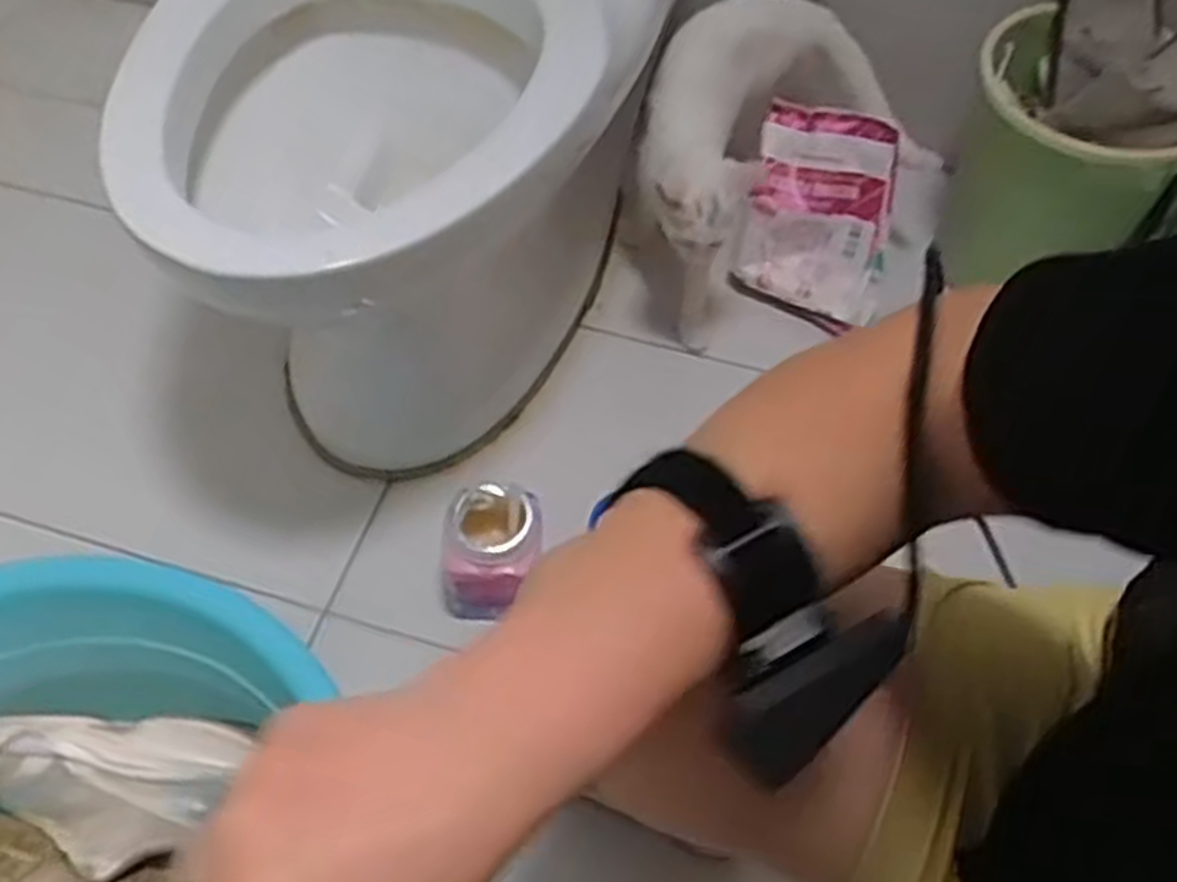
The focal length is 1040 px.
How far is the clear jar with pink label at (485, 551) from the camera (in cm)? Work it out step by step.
Opposite edges: (491, 482), (491, 620)
Actual size: about 12.3 cm
Size in the image = 620 - 482 = 138 px
Distance = focal length * actual size / size in the image = 1040 * 12.3 / 138 = 92.7 cm
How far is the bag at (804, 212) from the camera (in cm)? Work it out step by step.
Opposite edges: (839, 108), (796, 308)
Actual size: about 20.3 cm
Size in the image = sqrt((839 - 796)^2 + (308 - 108)^2) = 205 px
Distance = focal length * actual size / size in the image = 1040 * 20.3 / 205 = 103.0 cm
